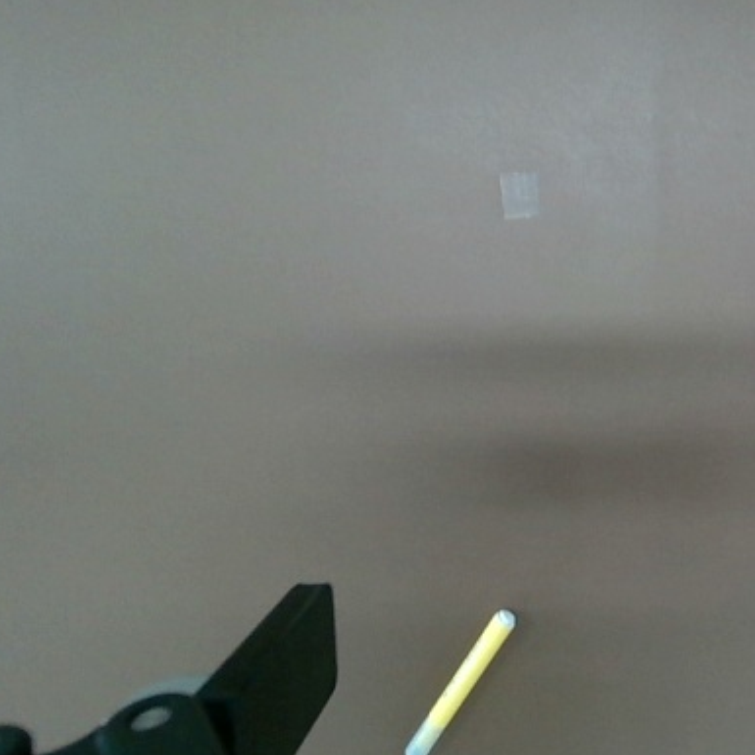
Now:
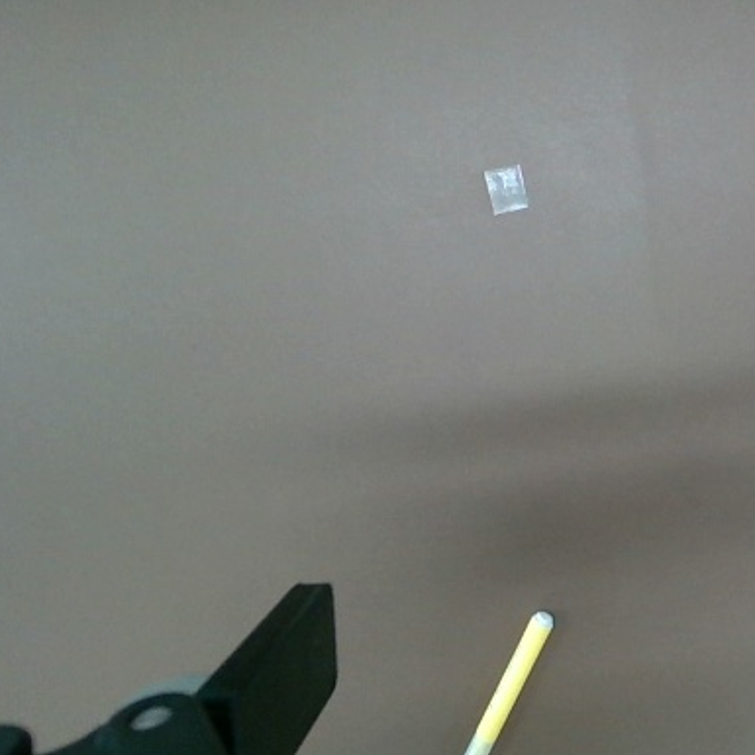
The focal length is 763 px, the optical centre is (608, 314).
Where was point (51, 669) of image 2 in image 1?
[25, 606]
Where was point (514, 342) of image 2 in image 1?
[510, 347]
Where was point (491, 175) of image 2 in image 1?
[506, 179]
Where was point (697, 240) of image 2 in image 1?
[703, 268]
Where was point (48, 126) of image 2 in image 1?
[68, 76]
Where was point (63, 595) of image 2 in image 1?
[42, 537]
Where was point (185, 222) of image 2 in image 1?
[196, 189]
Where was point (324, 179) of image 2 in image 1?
[339, 162]
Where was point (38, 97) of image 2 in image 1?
[61, 45]
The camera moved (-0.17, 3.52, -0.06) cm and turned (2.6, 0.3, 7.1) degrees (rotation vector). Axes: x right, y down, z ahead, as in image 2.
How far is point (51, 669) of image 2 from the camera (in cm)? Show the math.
Same point in image 1: (25, 606)
Lens distortion: small
With the camera's turn undone = (25, 606) rotated by (-2.6, -0.3, -7.1) degrees = (50, 720)
Disparity in y = 720 − 669 = 51 px
Pixels from centre = 720 − 314 = 406 px
Depth = (focal length × move down − pixels from centre × move ahead) / disparity = (763 × 3.52 − 406 × (-0.06)) / 51 = (2685.76 − (-24.36)) / 51 = 2710.12 / 51 = 53.1 cm
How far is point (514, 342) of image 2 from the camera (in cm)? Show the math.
Same point in image 1: (510, 347)
Lens distortion: small
With the camera's turn undone = (510, 347) rotated by (-2.6, -0.3, -7.1) degrees = (513, 394)
Disparity in y = 394 − 342 = 52 px
Pixels from centre = 394 − 314 = 80 px
Depth = (focal length × move down − pixels from centre × move ahead) / disparity = (763 × 3.52 − 80 × (-0.06)) / 52 = (2685.76 − (-4.8)) / 52 = 2690.56 / 52 = 51.7 cm
